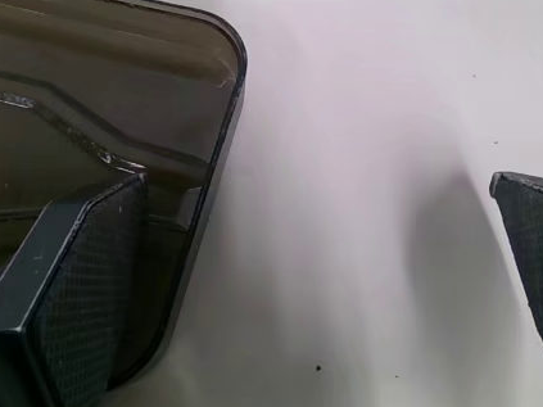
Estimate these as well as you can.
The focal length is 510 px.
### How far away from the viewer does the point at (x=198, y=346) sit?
10.1 cm

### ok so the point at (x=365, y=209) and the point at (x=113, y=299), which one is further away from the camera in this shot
the point at (x=365, y=209)

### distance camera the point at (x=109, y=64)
10.7 cm

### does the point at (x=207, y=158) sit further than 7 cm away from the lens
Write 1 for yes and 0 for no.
1

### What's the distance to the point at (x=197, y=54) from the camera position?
10.8 cm

